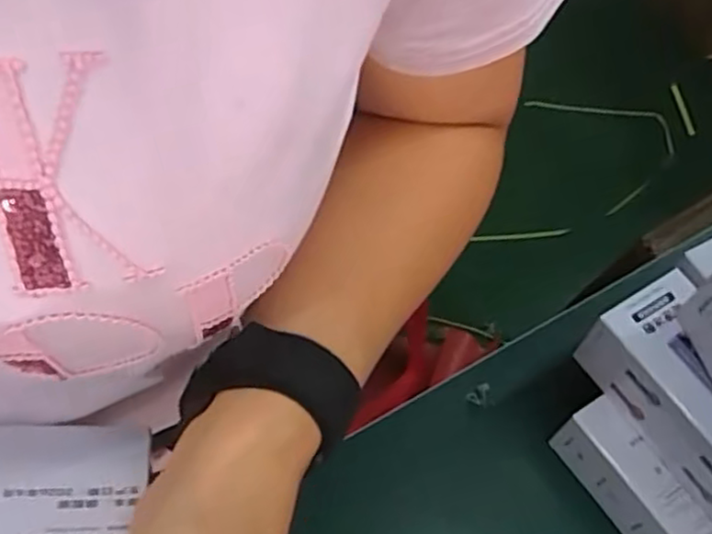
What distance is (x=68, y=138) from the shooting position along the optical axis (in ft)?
0.518

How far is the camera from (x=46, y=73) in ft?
0.506

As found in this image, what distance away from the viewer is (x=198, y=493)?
0.618ft

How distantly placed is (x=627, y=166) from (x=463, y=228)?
1.554 metres

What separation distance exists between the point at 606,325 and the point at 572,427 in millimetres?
96

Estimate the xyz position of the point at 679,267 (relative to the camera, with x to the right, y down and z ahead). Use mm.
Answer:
(229, 3, 492)

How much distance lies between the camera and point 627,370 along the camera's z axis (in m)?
0.467

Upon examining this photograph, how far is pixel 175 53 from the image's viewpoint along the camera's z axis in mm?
156

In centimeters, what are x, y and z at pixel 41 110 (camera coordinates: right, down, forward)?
(-7.0, -3.4, 15.7)

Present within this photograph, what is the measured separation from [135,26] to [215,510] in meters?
0.124

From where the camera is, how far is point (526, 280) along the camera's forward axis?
1.563 m

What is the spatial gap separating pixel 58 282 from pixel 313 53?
0.280ft

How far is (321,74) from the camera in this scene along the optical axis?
0.591 ft

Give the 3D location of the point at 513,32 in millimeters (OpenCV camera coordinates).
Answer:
(58, -85, 264)

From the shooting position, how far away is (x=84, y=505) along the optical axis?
23.8cm

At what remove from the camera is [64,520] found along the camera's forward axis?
23.1cm

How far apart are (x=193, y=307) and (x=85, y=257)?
36mm
